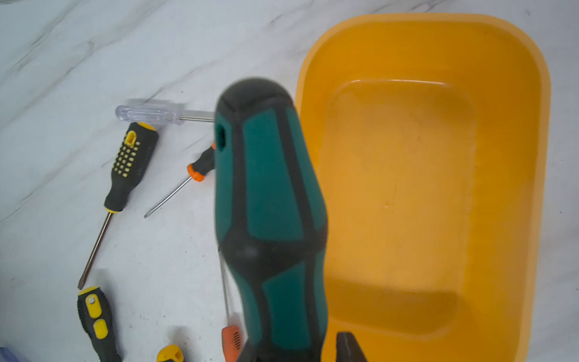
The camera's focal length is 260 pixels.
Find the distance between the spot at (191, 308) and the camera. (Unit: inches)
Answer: 10.4 inches
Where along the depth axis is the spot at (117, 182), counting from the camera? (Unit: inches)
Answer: 10.7 inches
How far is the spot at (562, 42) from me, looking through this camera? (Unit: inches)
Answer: 8.6 inches
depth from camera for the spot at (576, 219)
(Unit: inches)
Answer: 7.9 inches
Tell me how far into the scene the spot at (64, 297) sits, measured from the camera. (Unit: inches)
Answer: 11.8 inches
